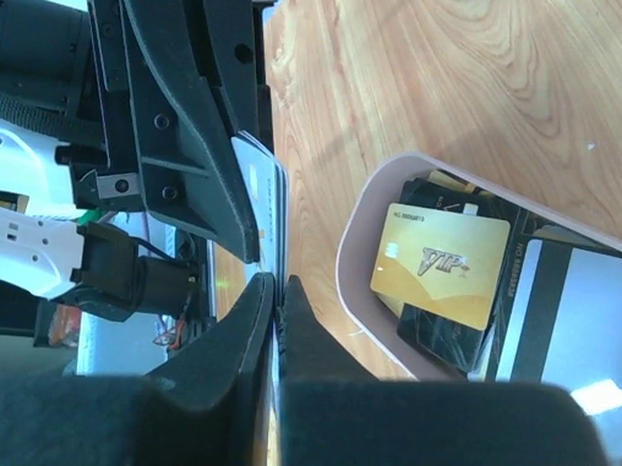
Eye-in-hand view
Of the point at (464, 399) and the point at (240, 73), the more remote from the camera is the point at (240, 73).
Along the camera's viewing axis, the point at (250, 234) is 16.5 centimetres out.
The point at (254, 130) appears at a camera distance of 18.5 centimetres.
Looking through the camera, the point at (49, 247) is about 46.8 centimetres away.
